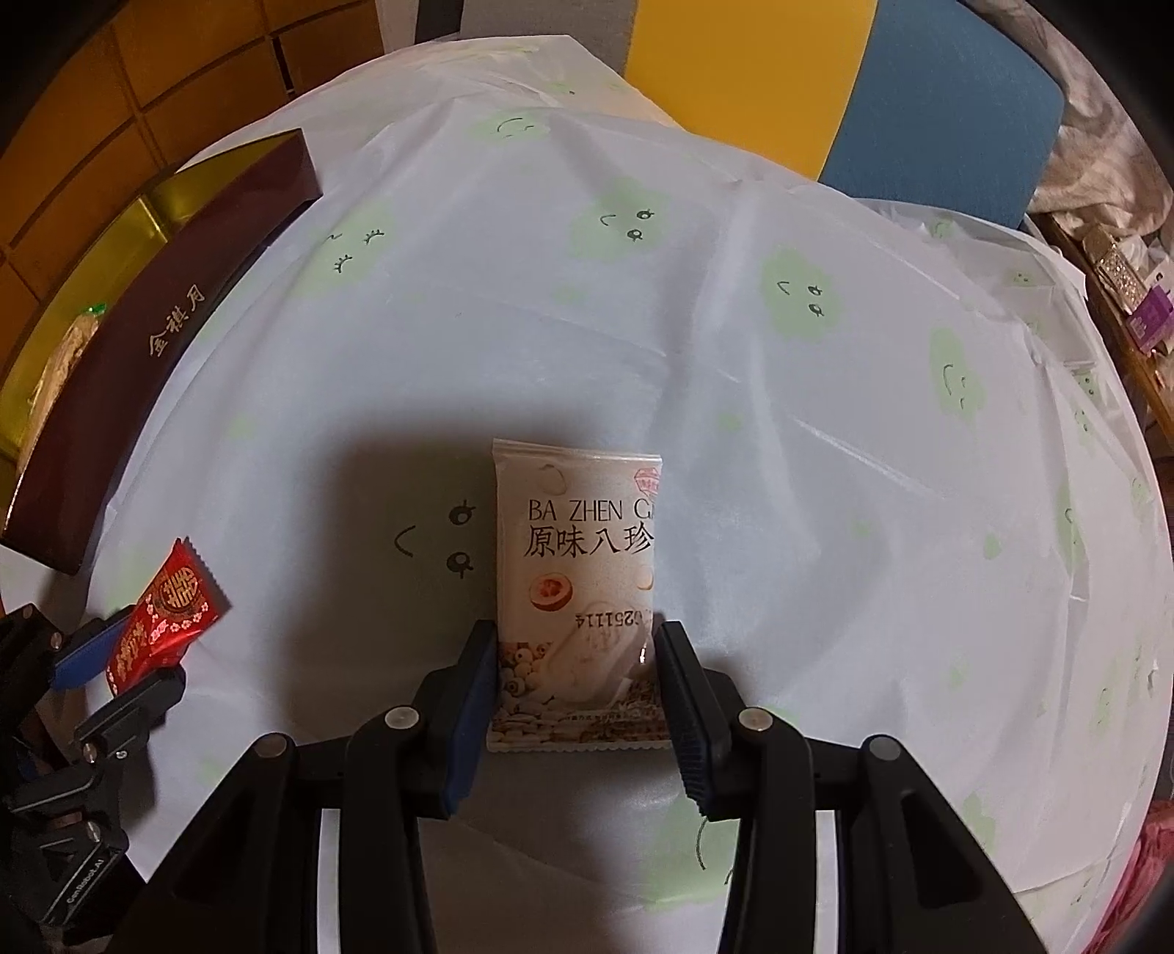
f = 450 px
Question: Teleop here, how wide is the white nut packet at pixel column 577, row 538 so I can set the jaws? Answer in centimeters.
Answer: 4 centimeters.

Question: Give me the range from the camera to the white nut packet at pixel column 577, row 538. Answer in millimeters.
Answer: 114 millimeters.

